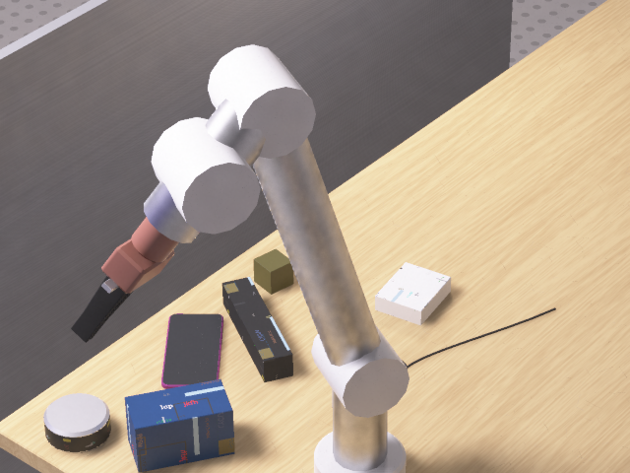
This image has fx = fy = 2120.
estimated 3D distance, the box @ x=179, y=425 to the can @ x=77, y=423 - 0.14 metres.
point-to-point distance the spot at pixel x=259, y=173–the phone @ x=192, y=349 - 0.59 metres.
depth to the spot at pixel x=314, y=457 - 2.66 metres.
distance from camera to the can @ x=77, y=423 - 2.71 metres.
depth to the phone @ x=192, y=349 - 2.87 metres.
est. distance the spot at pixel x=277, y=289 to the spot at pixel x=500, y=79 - 0.67 metres.
